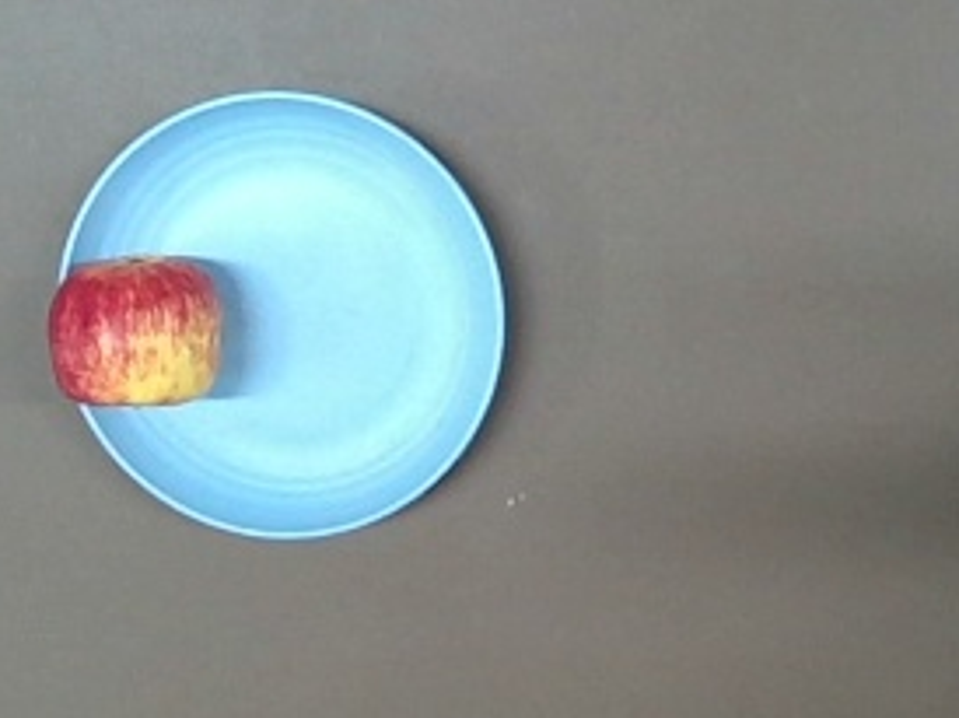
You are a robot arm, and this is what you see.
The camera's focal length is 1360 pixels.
If the apple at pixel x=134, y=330 were pushed sideways toward the image's nearest edge, would it go right or left?
Answer: left
Where would you grab the apple, its left or right side, to pull it in toward the middle of the image?
Answer: right
